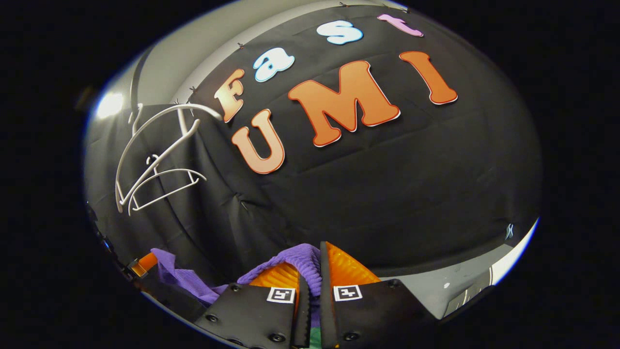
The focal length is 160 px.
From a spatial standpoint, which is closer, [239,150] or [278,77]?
[278,77]

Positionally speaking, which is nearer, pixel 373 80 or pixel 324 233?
pixel 373 80

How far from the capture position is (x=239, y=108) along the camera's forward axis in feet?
2.224

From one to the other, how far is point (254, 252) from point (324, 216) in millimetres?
552

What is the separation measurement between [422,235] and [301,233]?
2.327ft

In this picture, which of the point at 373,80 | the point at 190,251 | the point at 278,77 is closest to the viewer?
the point at 373,80

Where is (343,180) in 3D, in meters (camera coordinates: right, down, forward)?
(0.137, 0.011, 0.649)

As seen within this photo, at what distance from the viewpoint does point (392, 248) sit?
2.401 feet

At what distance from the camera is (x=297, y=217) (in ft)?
2.763

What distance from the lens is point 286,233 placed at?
966mm

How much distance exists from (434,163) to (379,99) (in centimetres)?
35.9

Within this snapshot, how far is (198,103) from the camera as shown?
794 mm

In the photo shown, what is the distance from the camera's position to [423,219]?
596 mm

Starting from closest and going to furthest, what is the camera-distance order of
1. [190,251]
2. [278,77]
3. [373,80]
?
1. [373,80]
2. [278,77]
3. [190,251]

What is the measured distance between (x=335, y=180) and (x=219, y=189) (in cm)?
69.9

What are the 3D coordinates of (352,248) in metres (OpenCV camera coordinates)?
(0.245, 0.473, 0.814)

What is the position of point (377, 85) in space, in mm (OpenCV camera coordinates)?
(249, -396, 449)

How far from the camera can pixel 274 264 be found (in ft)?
0.293

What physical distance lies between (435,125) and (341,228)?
0.706 metres

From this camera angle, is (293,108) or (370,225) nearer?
(293,108)

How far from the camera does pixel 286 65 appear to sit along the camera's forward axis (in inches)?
21.13

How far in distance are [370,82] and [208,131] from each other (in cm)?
95.7

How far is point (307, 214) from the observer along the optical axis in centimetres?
80.4
